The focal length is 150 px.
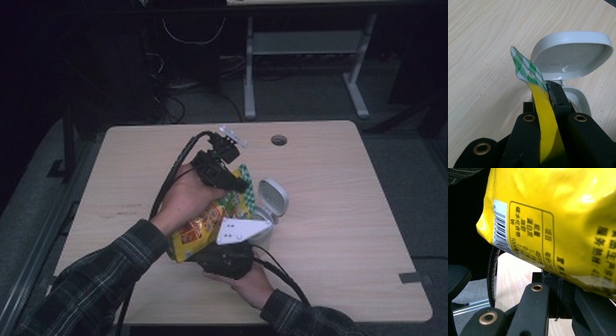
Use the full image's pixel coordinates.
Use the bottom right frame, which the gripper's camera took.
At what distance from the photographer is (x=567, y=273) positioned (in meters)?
0.063

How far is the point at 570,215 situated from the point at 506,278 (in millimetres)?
292

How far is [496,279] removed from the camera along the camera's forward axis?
332 mm

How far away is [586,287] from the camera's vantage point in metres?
0.064

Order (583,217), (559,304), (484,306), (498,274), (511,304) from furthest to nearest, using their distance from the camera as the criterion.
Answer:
1. (484,306)
2. (498,274)
3. (511,304)
4. (559,304)
5. (583,217)

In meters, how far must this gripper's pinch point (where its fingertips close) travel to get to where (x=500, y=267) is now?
0.278

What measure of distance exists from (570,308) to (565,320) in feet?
0.478

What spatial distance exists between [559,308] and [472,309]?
1.255m

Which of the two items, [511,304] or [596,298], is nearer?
[596,298]

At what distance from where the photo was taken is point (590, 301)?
6.3 cm

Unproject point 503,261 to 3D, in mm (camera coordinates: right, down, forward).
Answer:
(-74, 24, 396)

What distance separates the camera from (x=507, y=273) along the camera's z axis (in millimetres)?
344

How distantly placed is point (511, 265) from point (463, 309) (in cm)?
103.1

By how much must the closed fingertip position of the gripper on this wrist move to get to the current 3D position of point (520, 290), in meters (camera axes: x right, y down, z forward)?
(-0.035, 0.065, 0.173)

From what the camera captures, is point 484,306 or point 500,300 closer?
point 500,300

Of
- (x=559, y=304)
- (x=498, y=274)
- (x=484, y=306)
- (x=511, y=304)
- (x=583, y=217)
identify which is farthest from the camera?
(x=484, y=306)

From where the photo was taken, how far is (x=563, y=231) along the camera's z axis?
0.055 meters

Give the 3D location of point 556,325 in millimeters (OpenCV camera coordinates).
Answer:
(33, 100, 205)

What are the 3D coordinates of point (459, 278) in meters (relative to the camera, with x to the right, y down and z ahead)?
(-0.136, 0.049, 0.291)

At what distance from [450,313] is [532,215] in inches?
14.02

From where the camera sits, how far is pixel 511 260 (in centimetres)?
38.9

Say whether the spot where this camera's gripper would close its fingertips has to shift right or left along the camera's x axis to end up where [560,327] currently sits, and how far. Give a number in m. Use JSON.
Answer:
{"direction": "right", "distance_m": 0.024}

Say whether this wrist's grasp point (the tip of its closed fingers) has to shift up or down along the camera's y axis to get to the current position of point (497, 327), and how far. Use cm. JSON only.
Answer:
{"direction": "down", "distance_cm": 1.9}

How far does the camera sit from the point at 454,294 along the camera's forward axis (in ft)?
0.880

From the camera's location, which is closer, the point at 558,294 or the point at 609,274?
the point at 609,274

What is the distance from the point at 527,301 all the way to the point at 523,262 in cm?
30.8

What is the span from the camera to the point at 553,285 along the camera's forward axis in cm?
8.3
